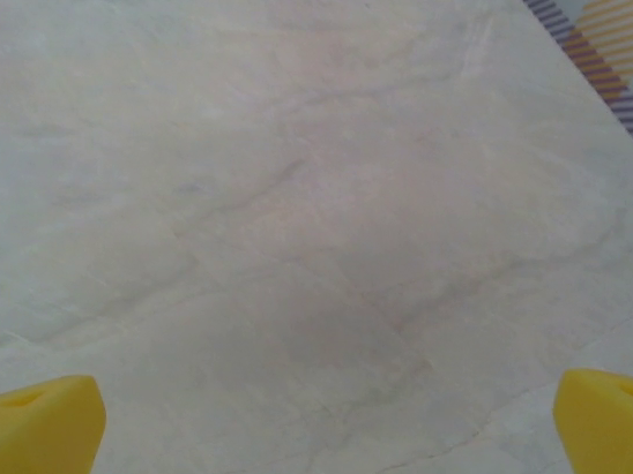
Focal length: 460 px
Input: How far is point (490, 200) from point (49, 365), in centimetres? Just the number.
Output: 26.5
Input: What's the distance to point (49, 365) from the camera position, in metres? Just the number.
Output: 0.226
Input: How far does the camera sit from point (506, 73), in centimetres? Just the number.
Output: 35.4
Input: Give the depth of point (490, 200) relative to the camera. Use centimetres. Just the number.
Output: 28.6
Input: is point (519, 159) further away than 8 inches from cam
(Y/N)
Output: Y
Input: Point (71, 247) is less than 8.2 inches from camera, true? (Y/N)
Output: N
